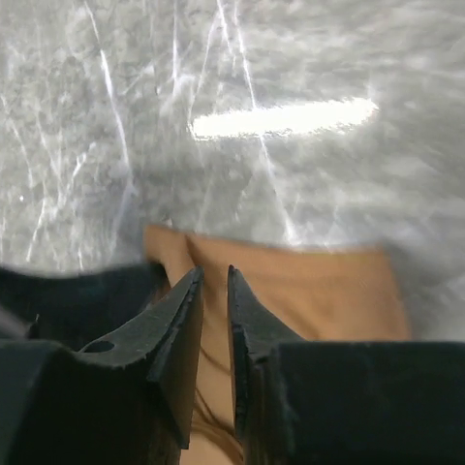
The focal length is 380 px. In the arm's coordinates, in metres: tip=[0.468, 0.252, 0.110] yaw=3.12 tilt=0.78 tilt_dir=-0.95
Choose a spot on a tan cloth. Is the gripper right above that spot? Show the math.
Tan cloth: pixel (339, 295)
Where the gripper would land: (301, 224)
Gap right in the image ≈ 0.026 m
Gap up in the image ≈ -0.039 m
Image right, in the arm's axes = (cos(yaw), sin(yaw)) = (cos(3.12), sin(3.12)) = (-1.000, 0.022)
Image up, in the arm's axes = (-sin(yaw), cos(yaw)) = (-0.022, -1.000)
Move = gap right × image right + gap up × image up = 0.026 × (-1.000, 0.022) + (-0.039) × (-0.022, -1.000) = (-0.025, 0.040) m
Goal = tip + move = (0.468, 0.252) + (-0.025, 0.040) = (0.443, 0.292) m
Length of the move = √((-0.025)² + 0.040²) = 0.047 m
Lined up (within 0.02 m)? 0.047 ≥ 0.02, so no
